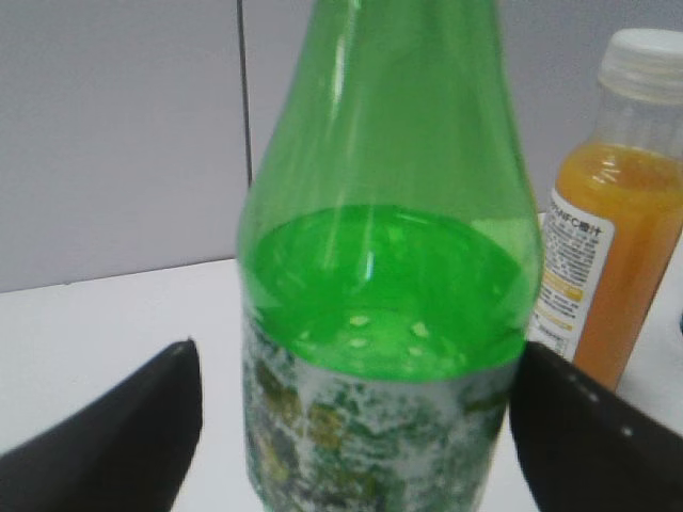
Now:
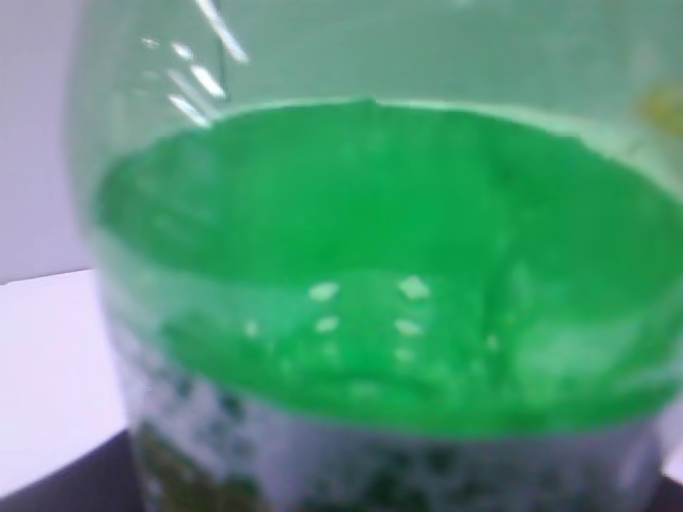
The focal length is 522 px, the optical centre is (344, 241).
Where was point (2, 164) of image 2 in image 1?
[72, 194]
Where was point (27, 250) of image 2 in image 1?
[88, 260]
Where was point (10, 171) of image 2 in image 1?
[77, 198]
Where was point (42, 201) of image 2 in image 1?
[100, 221]
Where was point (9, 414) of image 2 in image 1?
[86, 383]
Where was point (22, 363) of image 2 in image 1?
[93, 347]
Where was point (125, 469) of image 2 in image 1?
on the gripper
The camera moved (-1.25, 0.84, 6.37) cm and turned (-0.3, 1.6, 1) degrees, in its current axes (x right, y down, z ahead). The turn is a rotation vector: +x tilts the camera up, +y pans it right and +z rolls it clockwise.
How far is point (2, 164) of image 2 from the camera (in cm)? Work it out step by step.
Same point in image 1: (72, 194)
Lens distortion: small
Corrected for the turn = (72, 194) rotated by (0.3, -1.6, -1) degrees = (52, 195)
Disparity in x = 52 - 2 = 50 px
Pixels from centre = 52 - 344 = -292 px
Depth = (focal length × move right - pixels from centre × move ahead) / disparity = (522 × (-1.25) - (-292) × 6.37) / 50 = (-652.5 - (-1860.04)) / 50 = 1207.54 / 50 = 24.2 cm
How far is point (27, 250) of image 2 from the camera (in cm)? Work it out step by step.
Same point in image 1: (88, 260)
Lens distortion: small
Corrected for the turn = (88, 260) rotated by (0.3, -1.6, -1) degrees = (70, 262)
Disparity in x = 70 - 27 = 43 px
Pixels from centre = 70 - 344 = -274 px
Depth = (focal length × move right - pixels from centre × move ahead) / disparity = (522 × (-1.25) - (-274) × 6.37) / 43 = (-652.5 - (-1745.38)) / 43 = 1092.88 / 43 = 25.4 cm
